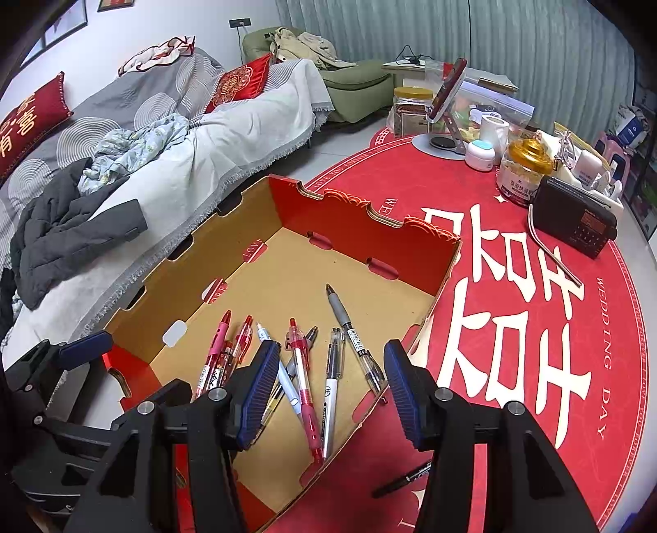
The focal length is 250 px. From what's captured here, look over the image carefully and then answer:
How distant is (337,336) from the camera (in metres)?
0.24

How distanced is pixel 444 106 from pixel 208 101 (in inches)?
55.47

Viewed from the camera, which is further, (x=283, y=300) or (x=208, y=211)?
(x=208, y=211)

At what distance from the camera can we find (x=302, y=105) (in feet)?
3.60

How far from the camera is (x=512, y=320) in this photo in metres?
0.23

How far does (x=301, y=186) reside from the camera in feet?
0.93

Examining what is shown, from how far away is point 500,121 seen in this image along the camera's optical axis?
36.1 centimetres

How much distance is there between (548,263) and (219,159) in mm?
1049

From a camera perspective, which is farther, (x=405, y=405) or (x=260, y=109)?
(x=260, y=109)

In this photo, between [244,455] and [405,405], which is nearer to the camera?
[405,405]

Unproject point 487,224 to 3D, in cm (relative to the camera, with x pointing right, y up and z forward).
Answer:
(23.5, 8.4, 32.2)

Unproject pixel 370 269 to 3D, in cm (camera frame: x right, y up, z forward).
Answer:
(4.7, 1.2, 29.5)

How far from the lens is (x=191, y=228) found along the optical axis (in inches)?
33.56

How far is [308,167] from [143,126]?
99.0cm

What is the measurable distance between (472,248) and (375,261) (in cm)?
13.9

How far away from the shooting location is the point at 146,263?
0.72 meters

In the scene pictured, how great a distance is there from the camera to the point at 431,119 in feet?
1.36

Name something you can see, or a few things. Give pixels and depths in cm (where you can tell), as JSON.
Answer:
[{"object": "black marker", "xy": [405, 478], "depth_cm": 15.6}, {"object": "metal straw", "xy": [554, 254]}, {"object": "red table mat", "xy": [534, 328], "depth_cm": 21.8}, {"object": "stand", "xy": [452, 128], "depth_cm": 42.5}, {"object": "black radio", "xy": [575, 222]}]
